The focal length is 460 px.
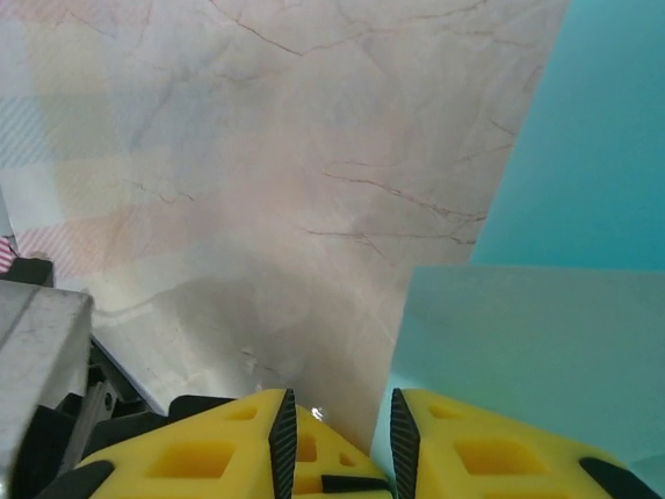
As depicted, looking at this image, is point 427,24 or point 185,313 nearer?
point 427,24

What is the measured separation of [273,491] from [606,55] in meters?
0.086

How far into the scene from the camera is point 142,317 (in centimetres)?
27.7

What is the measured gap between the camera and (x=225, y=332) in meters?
0.198

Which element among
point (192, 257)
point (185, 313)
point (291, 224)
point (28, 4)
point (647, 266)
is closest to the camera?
point (647, 266)

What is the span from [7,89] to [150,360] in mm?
273

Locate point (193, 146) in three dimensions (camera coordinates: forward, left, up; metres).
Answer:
(0.174, 0.053, 0.039)

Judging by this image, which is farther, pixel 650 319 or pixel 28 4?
pixel 28 4

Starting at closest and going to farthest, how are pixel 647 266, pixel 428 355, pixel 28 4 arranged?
pixel 647 266 → pixel 428 355 → pixel 28 4

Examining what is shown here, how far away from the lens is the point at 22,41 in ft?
0.998

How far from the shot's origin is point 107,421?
0.443 feet

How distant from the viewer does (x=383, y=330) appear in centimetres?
12.5

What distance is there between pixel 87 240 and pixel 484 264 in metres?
0.302

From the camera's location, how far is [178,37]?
0.160 metres

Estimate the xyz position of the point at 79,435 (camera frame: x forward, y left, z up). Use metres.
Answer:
(0.141, 0.078, -0.057)

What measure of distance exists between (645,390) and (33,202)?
484mm

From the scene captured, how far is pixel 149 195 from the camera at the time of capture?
8.56 inches

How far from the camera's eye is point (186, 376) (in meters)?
0.249

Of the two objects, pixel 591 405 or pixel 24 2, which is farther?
pixel 24 2

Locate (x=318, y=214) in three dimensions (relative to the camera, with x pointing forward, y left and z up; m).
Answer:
(0.132, 0.004, 0.010)

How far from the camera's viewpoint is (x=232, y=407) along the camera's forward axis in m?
0.080

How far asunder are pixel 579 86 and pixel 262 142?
92 mm

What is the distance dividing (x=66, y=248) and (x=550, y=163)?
391mm
